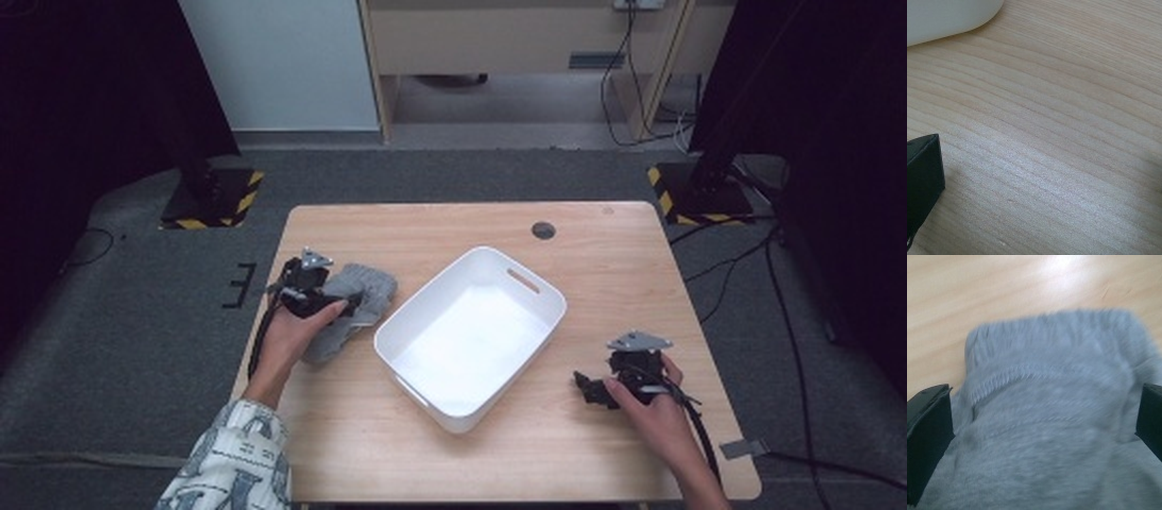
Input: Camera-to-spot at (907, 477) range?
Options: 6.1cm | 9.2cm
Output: 6.1cm
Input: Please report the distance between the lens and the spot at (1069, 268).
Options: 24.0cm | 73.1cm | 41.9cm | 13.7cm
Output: 24.0cm
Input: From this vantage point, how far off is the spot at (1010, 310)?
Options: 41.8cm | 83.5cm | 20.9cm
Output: 20.9cm
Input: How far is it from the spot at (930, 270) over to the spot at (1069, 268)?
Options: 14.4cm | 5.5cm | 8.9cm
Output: 14.4cm
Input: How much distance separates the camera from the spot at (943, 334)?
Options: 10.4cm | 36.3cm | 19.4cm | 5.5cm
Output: 19.4cm
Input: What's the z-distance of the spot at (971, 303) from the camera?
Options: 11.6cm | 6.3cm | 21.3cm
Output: 21.3cm
